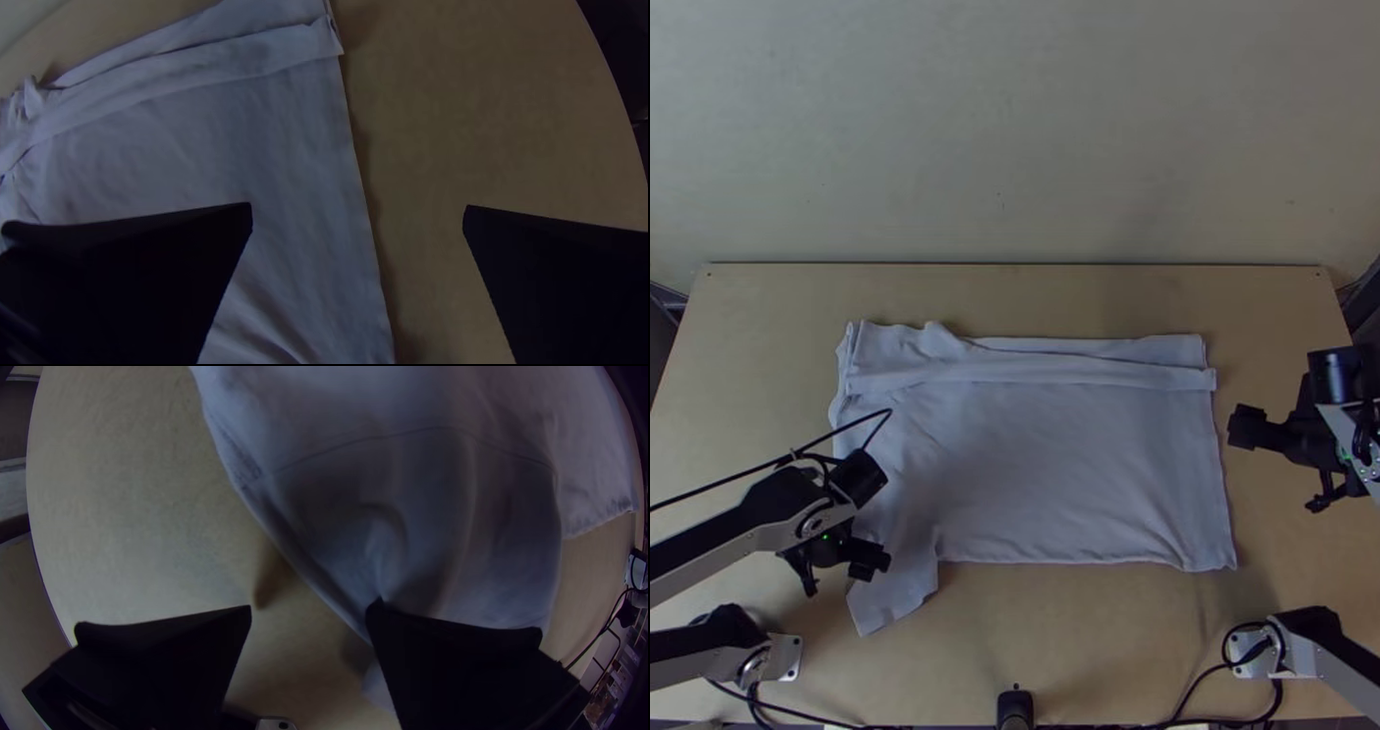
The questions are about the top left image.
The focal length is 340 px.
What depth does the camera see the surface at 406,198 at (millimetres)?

271

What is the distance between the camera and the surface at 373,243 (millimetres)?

271

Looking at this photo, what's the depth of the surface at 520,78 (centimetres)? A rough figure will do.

26

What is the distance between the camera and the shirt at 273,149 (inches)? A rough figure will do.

12

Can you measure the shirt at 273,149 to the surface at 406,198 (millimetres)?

121

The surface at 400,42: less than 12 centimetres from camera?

No.

